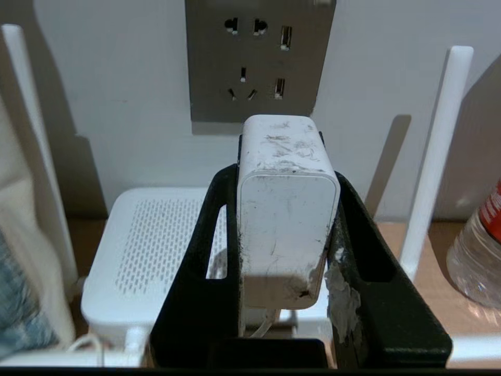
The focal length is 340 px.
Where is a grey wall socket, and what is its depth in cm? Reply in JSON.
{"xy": [259, 62], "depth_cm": 21.1}
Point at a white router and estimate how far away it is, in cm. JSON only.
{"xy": [150, 245], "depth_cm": 24.3}
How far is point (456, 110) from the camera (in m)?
0.178
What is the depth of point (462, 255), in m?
0.250
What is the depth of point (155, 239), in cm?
24.6
